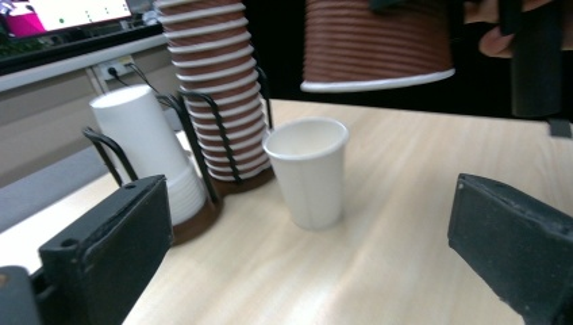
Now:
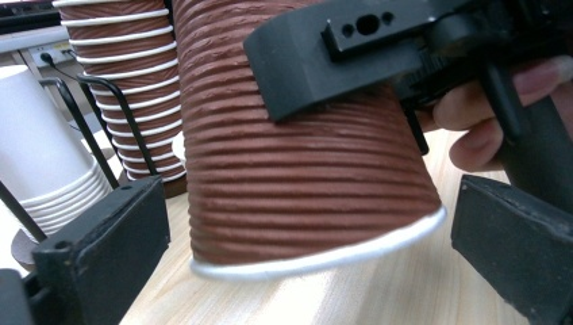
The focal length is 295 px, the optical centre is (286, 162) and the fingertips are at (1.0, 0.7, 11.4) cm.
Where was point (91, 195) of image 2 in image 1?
[190, 188]
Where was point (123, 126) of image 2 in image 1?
[211, 131]
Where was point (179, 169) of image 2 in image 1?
[254, 166]
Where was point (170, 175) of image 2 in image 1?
[247, 171]
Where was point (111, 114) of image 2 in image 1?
[202, 121]
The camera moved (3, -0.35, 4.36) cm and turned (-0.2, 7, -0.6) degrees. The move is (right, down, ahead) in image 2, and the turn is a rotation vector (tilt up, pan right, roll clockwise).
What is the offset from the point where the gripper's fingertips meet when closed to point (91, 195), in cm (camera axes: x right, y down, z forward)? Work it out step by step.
Same point in image 1: (190, 188)
Lens distortion: small
Corrected for the turn = (190, 188) rotated by (0.2, -7, 0.6) degrees = (148, 187)
Disparity in x = 148 - 91 = 57 px
Pixels from centre = 148 - 286 = -138 px
Depth = (focal length * move right - pixels from centre * move ahead) / disparity = (295 * 3 - (-138) * 4.36) / 57 = (885 - (-601.68)) / 57 = 1486.68 / 57 = 26.1 cm
Right of the camera ≈ -17.5 cm
Down from the camera ≈ 2.9 cm
Offset = (right, down, depth) - fingertips = (-17.5, 2.9, 26.1) - (1.0, 0.7, 11.4) = (-18.5, 2.2, 14.7) cm
Is that point where the fingertips would close? no
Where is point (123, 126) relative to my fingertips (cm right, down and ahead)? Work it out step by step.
Same point in image 1: (211, 131)
Lens distortion: small
Corrected for the turn = (211, 131) rotated by (0.2, -7, 0.6) degrees = (172, 128)
Disparity in x = 172 - 123 = 49 px
Pixels from centre = 172 - 286 = -114 px
Depth = (focal length * move right - pixels from centre * move ahead) / disparity = (295 * 3 - (-114) * 4.36) / 49 = (885 - (-497.04)) / 49 = 1382.04 / 49 = 28.2 cm
Right of the camera = (x - centre x) * depth / focal length = (123 - 286) * 28.2 / 295 = -15.6 cm
Down from the camera = (y - centre y) * depth / focal length = (126 - 162) * 28.2 / 295 = -3.4 cm
Offset = (right, down, depth) - fingertips = (-15.6, -3.4, 28.2) - (1.0, 0.7, 11.4) = (-16.6, -4.1, 16.8) cm
Is that point where the fingertips would close? no
